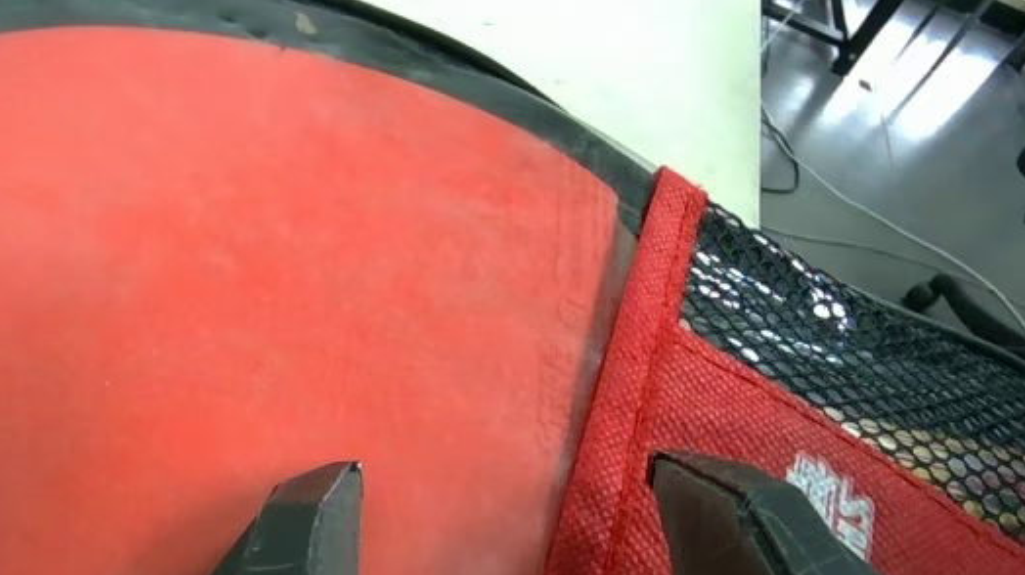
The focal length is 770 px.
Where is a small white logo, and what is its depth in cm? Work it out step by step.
Pixel: (846, 509)
Edges: (795, 459), (871, 535)
Size in the image = sqrt((871 - 795)**2 + (535 - 459)**2) = 107 px
Real size ~ 1.7 cm
Depth = focal length * real size / size in the image = 770 * 1.7 / 107 = 12.2 cm
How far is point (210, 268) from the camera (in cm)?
12.8
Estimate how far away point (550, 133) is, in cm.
17.6
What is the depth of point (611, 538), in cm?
11.5
